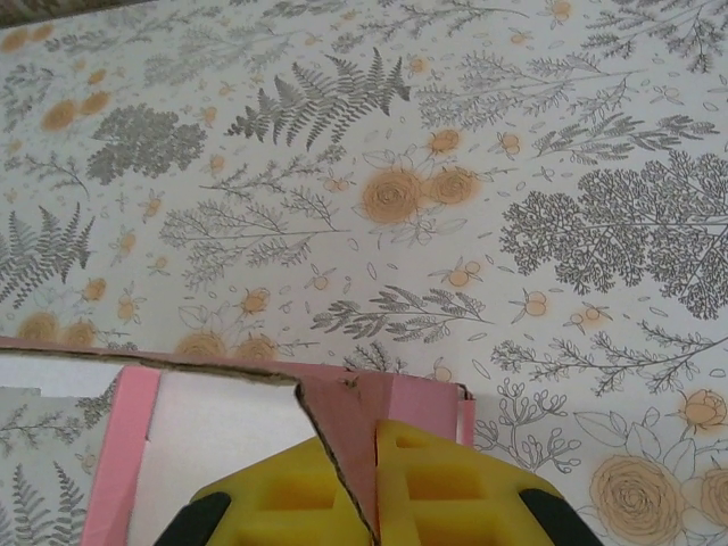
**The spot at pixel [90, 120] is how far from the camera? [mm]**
428 mm.

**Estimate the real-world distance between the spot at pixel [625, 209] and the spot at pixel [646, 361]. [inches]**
3.6 in.

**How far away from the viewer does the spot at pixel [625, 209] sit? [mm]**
267 mm.

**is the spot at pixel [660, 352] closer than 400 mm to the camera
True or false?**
True.

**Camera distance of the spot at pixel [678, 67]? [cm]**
29.7 cm.

